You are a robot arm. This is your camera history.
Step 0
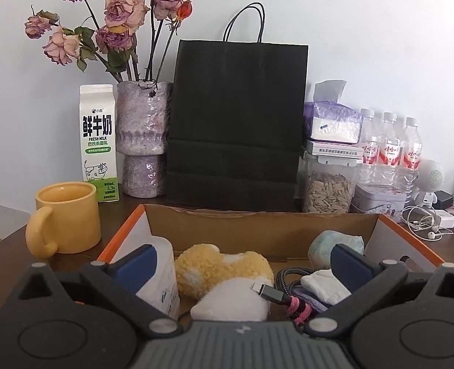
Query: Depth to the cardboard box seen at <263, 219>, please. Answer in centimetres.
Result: 33.6 cm.
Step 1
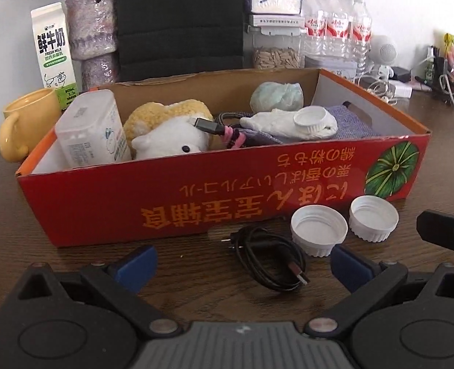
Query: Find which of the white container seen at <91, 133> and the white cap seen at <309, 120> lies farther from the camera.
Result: The white cap.
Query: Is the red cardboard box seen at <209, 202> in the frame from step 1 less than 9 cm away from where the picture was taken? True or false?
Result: False.
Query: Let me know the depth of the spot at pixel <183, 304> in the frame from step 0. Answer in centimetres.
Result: 25.4 cm.
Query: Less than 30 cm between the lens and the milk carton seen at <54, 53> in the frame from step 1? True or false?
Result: False.
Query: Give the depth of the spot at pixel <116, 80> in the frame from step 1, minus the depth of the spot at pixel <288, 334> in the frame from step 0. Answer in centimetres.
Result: 47.9 cm.
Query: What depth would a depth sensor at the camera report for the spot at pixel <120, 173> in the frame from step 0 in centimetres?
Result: 57.7 cm.
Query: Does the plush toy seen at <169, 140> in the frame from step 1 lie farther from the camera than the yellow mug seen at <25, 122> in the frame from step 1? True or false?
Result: False.
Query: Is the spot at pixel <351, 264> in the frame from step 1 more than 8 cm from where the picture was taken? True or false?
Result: True.
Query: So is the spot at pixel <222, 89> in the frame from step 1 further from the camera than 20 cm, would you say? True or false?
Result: True.
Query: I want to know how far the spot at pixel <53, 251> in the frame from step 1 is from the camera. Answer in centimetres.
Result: 18.7 cm.
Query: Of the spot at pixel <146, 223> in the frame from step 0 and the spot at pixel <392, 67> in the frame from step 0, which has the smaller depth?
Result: The spot at pixel <146, 223> in the frame from step 0.
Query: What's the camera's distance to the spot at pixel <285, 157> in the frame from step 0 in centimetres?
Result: 49.3 cm.
